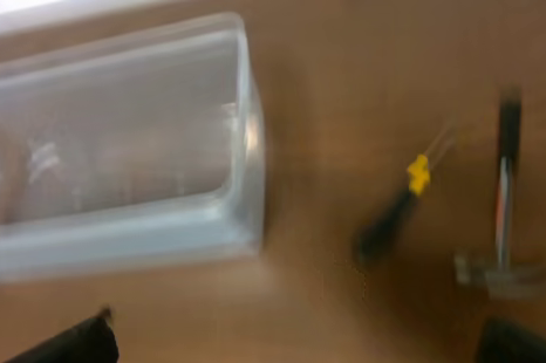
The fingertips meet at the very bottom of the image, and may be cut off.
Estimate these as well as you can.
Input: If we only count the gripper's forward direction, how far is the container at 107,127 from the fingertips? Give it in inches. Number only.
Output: 14
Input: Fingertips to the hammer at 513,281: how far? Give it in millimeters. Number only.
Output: 240
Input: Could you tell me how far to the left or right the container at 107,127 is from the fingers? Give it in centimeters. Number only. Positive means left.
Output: 22
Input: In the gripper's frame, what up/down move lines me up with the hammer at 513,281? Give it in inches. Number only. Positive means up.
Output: -4
